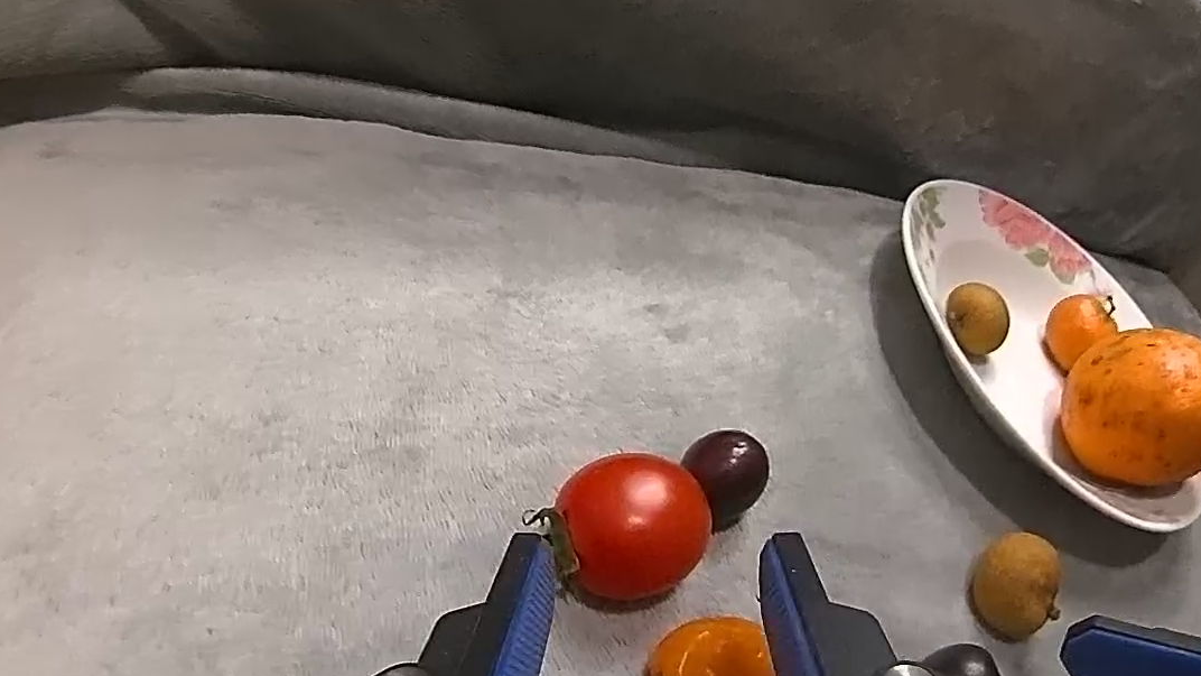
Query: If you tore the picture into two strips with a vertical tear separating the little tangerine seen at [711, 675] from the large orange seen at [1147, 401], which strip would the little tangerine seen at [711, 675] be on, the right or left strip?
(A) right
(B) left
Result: (B)
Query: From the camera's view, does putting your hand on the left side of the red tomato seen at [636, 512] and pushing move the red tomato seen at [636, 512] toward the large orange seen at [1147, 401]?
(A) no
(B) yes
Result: (B)
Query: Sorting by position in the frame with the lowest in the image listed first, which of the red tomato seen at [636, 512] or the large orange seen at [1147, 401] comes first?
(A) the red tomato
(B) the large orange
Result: (A)
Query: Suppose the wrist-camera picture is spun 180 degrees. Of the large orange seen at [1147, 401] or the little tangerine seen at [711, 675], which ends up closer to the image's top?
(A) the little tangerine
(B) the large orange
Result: (A)
